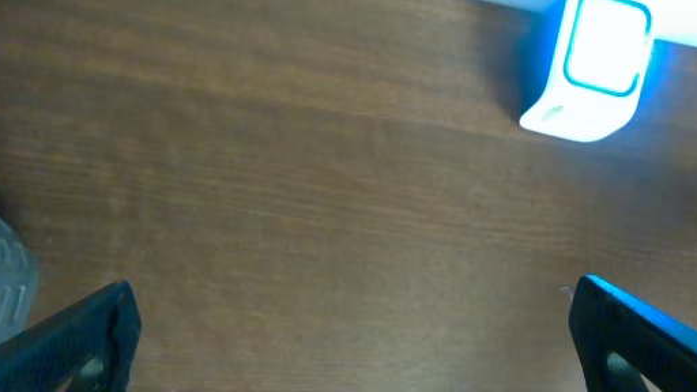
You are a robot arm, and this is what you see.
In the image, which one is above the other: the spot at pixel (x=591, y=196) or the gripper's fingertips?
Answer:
the spot at pixel (x=591, y=196)
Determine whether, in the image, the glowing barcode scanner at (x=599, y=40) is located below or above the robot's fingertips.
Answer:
above
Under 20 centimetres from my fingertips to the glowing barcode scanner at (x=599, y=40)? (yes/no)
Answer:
no
